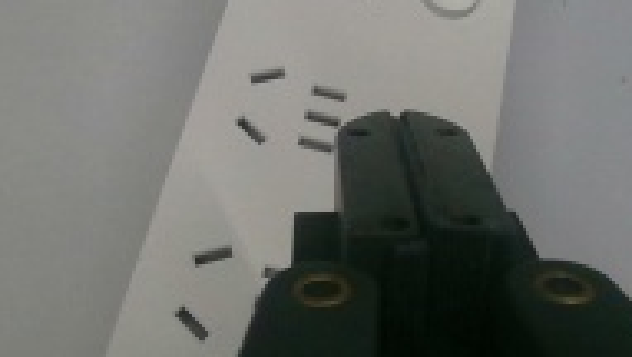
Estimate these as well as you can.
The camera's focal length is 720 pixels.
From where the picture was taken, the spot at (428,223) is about 7.7 centimetres away.
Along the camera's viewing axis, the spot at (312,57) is 16.4 centimetres out.
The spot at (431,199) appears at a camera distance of 8.2 centimetres.
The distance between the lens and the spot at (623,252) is 19.1 centimetres.
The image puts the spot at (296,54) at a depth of 16.3 centimetres.
